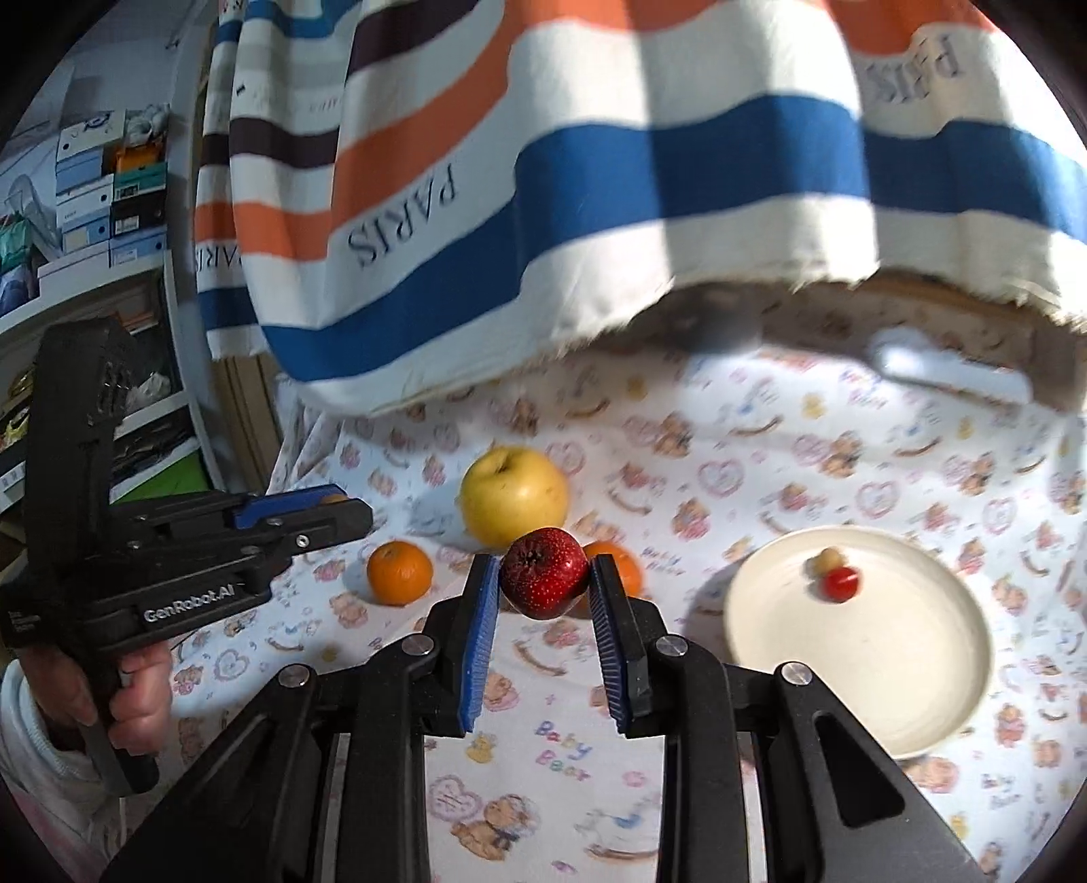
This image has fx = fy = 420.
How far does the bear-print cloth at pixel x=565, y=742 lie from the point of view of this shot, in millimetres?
Approximately 176 mm
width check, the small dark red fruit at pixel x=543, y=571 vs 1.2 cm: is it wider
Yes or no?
Yes
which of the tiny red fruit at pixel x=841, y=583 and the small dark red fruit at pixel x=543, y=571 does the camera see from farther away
The tiny red fruit
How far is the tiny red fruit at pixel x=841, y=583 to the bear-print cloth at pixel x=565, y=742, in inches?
Approximately 7.8 in
